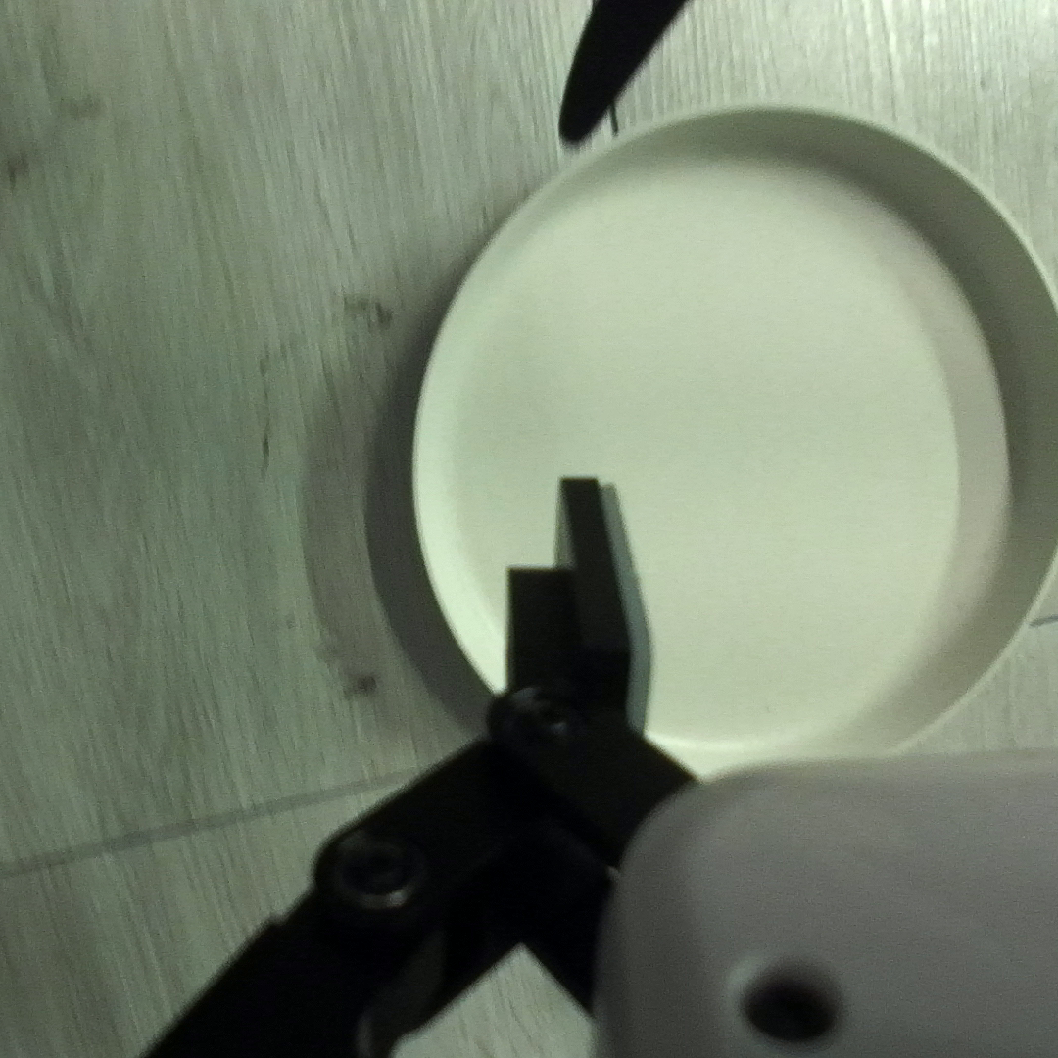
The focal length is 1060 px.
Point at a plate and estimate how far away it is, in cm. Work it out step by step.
Location: (750, 336)
Edge pixels: (449, 308), (1054, 560)
Apparent span = √((1054 − 449)² + (560 − 308)²) = 655 px
Real span ≈ 25.3 cm
Distance from the camera = focal length × real span ÷ apparent span = 1060 × 25.3 ÷ 655 = 40.9 cm
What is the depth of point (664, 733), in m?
0.422
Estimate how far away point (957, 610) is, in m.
0.423
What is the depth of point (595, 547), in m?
0.127
